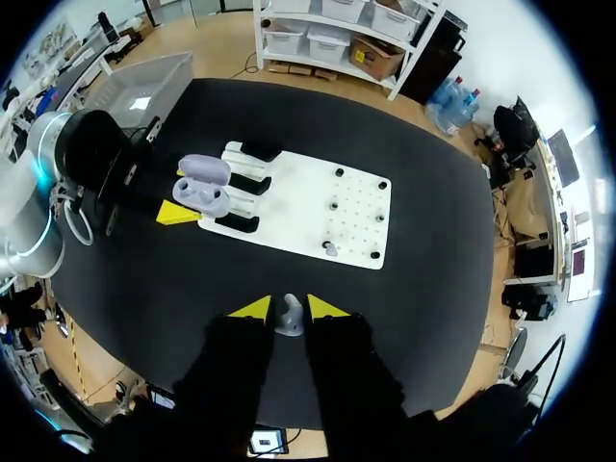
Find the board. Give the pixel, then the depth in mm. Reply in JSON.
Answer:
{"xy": [358, 215], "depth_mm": 311}

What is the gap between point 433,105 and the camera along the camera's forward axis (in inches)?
49.91

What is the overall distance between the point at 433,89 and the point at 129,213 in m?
2.07

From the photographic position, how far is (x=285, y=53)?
118.5 centimetres

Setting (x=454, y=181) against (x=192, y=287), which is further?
(x=454, y=181)

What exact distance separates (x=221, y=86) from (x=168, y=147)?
18.9 cm

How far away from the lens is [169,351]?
243mm

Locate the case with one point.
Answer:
(204, 186)

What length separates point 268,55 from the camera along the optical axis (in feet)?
3.93

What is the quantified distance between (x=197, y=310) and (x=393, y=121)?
520mm

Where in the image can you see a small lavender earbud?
[287, 316]

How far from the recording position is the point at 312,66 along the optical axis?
1316mm

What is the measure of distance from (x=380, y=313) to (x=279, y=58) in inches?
68.92

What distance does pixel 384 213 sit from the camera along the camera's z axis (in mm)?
315

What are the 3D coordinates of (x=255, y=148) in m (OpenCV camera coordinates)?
(-0.063, -0.117, 0.295)

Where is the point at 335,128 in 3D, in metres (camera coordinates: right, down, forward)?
(0.074, -0.182, 0.351)

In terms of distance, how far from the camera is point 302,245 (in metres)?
0.29

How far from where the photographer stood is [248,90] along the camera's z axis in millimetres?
363

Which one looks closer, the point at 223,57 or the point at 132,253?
the point at 132,253

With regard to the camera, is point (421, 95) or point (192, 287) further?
point (421, 95)
